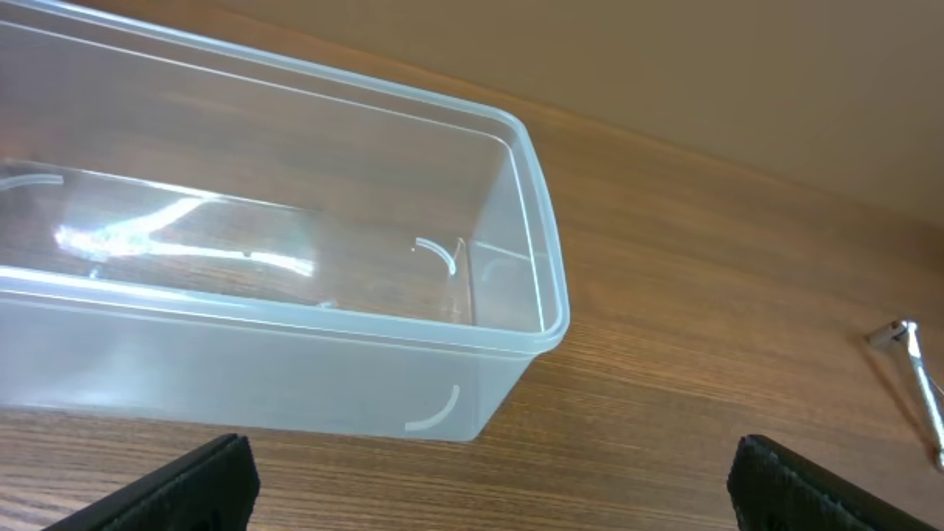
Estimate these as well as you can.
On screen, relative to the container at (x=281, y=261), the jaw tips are lower.
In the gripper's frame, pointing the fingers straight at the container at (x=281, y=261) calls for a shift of 5 in to the left and 2 in down.
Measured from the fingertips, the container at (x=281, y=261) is 10 in away.
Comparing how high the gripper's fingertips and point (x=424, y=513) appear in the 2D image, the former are higher.
